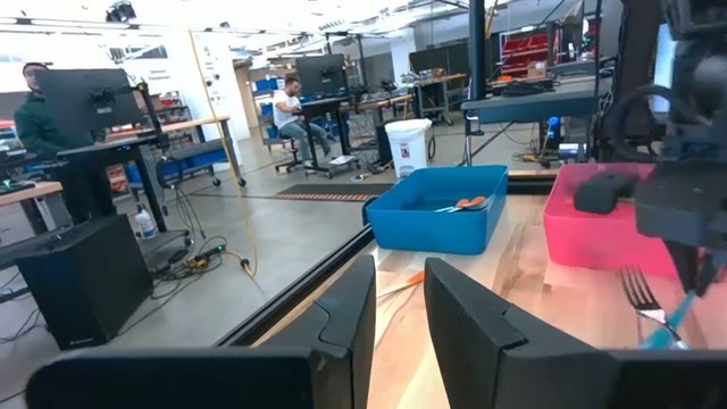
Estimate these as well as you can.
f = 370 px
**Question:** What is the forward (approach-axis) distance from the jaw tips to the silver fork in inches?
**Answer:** 9.0in.

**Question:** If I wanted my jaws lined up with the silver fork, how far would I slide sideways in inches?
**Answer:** Right: 10.8in.

